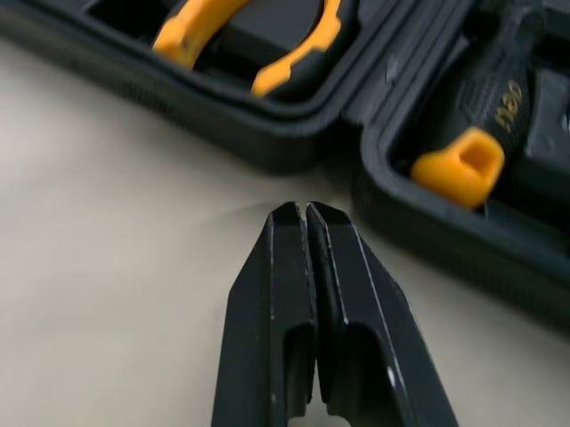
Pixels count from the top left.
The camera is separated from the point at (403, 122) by ten centimetres.
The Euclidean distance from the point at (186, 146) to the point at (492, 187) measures nine centimetres.
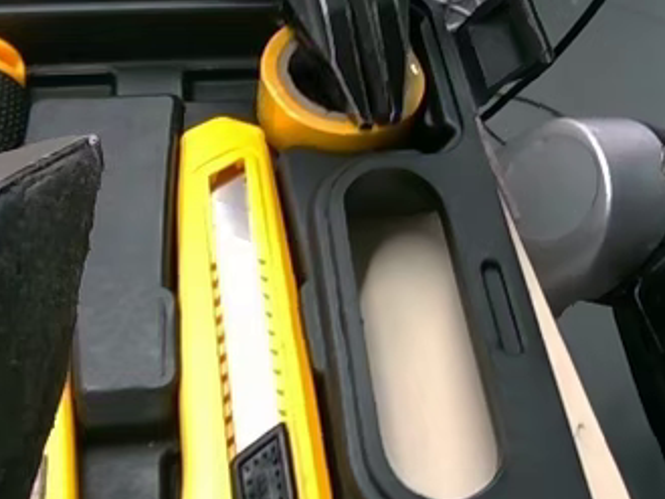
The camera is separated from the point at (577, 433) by twenty-one centimetres.
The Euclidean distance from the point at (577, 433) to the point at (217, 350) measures nine centimetres.
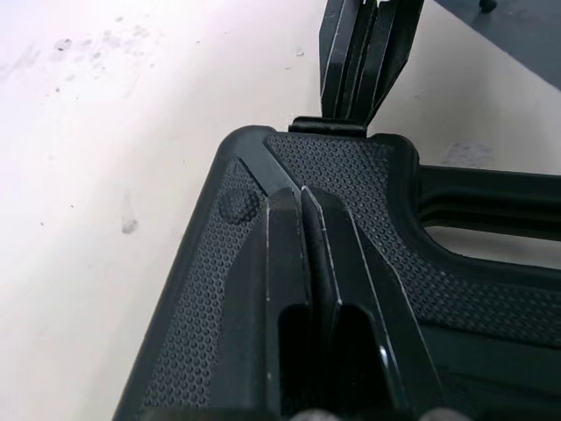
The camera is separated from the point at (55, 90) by twenty-eight centimetres.
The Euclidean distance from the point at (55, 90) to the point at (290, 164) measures twenty-six centimetres.
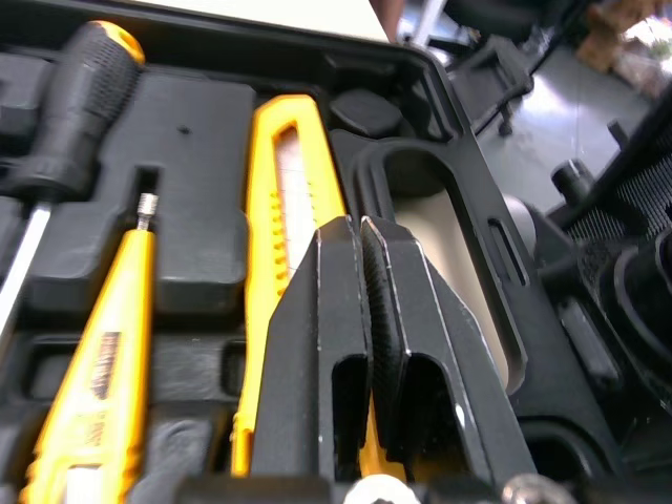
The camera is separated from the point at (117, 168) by twelve centimetres.
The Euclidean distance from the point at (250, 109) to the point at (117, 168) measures five centimetres.
